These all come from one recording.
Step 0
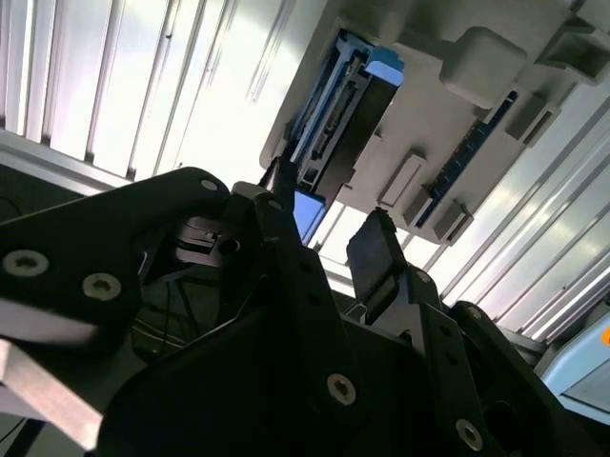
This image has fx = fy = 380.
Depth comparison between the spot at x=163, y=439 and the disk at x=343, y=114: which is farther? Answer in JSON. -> {"value": "disk at x=343, y=114"}
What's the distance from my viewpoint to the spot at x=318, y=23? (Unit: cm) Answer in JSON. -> {"value_cm": 29.1}
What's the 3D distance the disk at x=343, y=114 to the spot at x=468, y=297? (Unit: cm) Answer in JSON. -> {"value_cm": 33.8}
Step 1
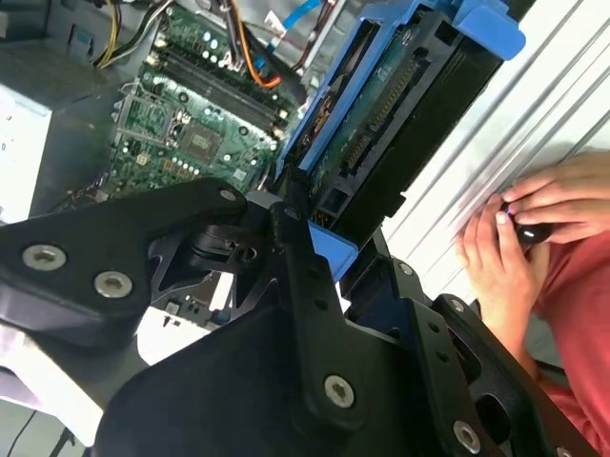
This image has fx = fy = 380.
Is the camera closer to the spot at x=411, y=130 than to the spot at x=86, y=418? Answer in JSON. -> {"value": false}
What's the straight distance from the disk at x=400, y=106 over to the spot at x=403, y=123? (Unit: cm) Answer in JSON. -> {"value_cm": 0.5}
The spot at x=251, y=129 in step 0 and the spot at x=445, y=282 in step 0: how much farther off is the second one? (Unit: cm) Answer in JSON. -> {"value_cm": 8.6}
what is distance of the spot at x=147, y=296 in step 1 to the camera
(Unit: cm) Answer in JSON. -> {"value_cm": 6.8}
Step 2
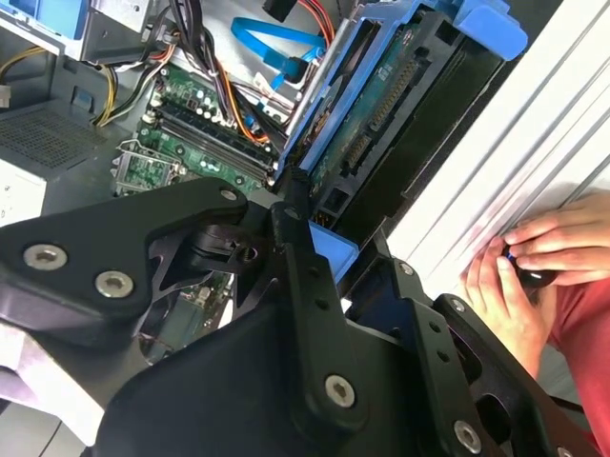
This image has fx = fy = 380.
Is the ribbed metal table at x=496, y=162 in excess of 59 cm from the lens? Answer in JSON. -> {"value": false}
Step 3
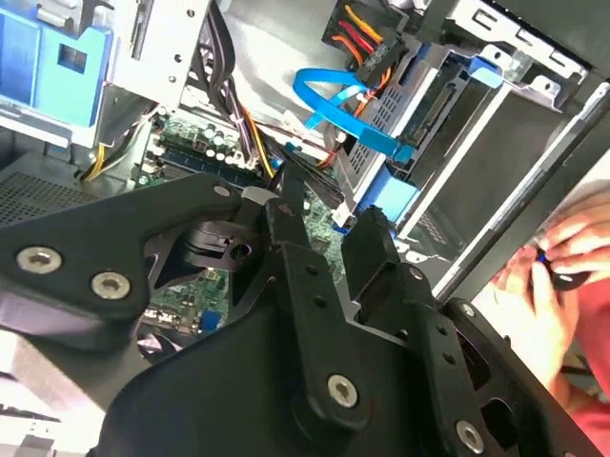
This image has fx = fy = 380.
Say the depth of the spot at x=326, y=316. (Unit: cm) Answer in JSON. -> {"value_cm": 7.7}
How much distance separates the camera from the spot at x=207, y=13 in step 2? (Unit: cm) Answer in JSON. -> {"value_cm": 38.1}
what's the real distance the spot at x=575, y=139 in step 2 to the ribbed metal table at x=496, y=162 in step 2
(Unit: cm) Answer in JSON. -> {"value_cm": 8.4}
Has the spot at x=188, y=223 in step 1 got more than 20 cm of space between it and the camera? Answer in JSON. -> {"value": false}
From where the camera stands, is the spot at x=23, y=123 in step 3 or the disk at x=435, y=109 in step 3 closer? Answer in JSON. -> {"value": "spot at x=23, y=123 in step 3"}
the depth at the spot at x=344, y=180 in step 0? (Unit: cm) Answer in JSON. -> {"value_cm": 19.4}
